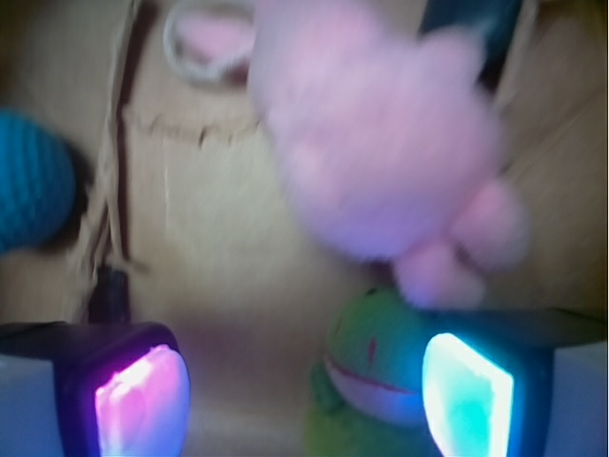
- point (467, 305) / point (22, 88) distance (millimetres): 150
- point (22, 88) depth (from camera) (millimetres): 99
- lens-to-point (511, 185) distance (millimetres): 87
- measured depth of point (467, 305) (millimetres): 64
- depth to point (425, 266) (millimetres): 62
